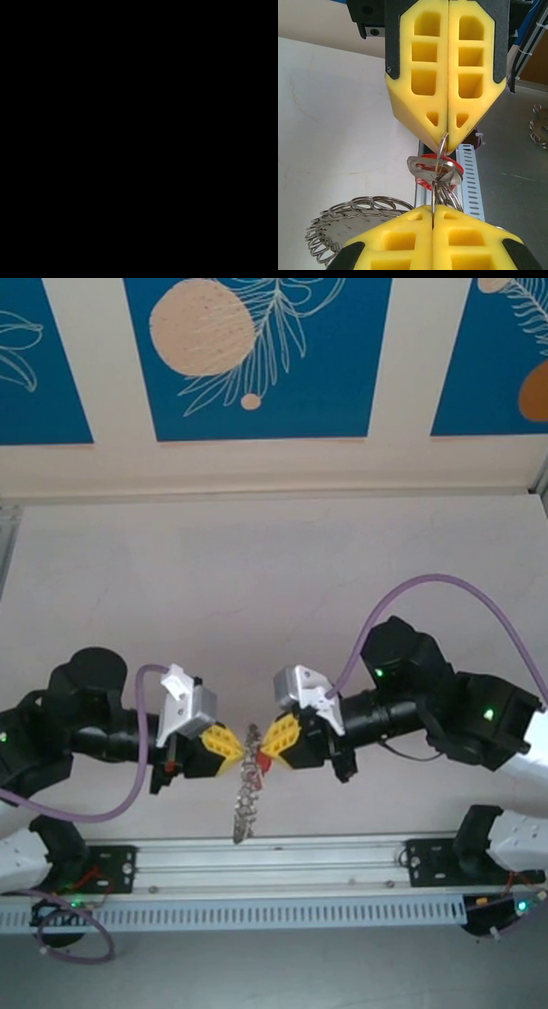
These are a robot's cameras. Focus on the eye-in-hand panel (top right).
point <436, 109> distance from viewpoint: 91 millimetres
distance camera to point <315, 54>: 659 millimetres
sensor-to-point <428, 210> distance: 85 millimetres
